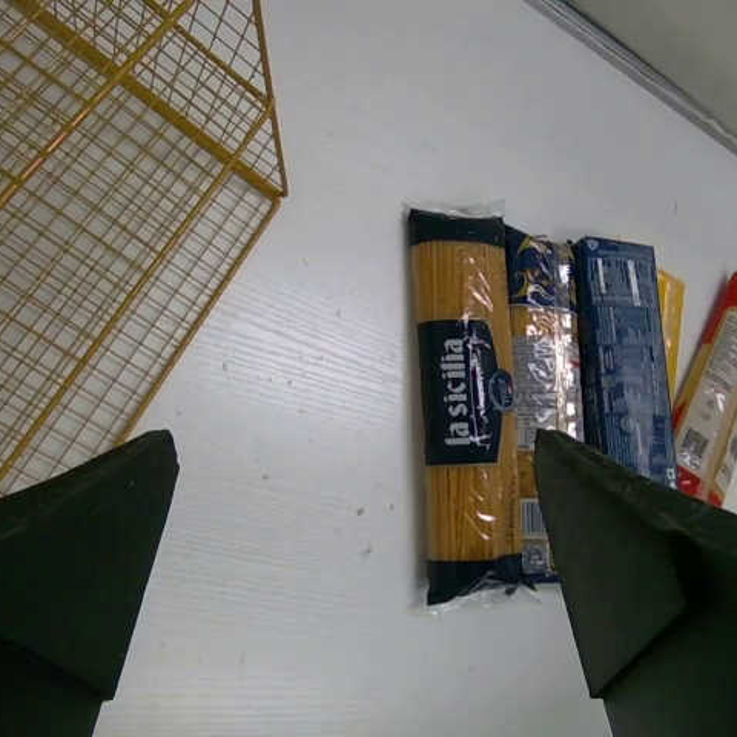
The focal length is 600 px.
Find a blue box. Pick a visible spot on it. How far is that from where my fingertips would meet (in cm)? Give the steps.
Where the fingertips would meet: pixel (350, 442), depth ~ 14.9 cm
Blue box: pixel (621, 333), depth ~ 48.7 cm
Forward = object depth - fingertip depth = 48.7 - 14.9 = 33.8 cm
Right of the fingertips ~ 20.7 cm
Down from the fingertips ~ -5.1 cm
Straight-line distance = sqrt(forward**2 + right**2 + down**2) = sqrt(33.8**2 + 20.7**2 + (-5.1)**2) = 40.0 cm
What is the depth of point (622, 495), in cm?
9.8
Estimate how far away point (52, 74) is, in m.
0.35
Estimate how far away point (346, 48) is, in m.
0.46
